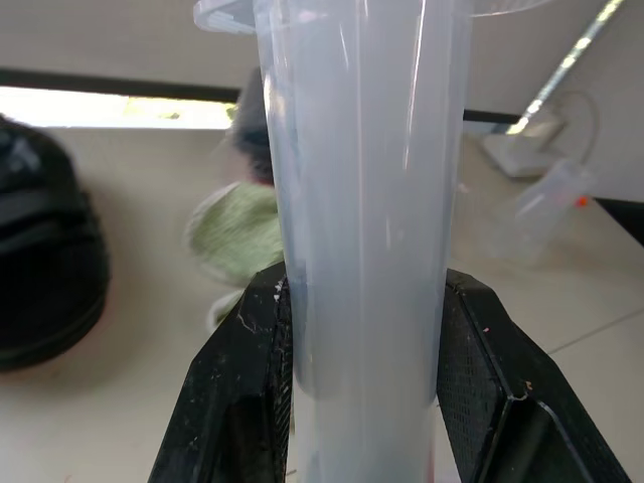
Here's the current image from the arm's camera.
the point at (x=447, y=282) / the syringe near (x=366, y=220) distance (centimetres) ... 2.2
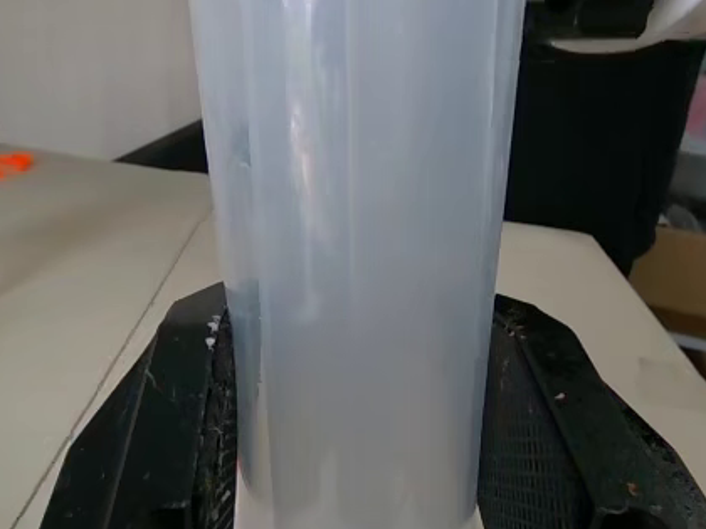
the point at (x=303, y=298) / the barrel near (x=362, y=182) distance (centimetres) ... 1.5
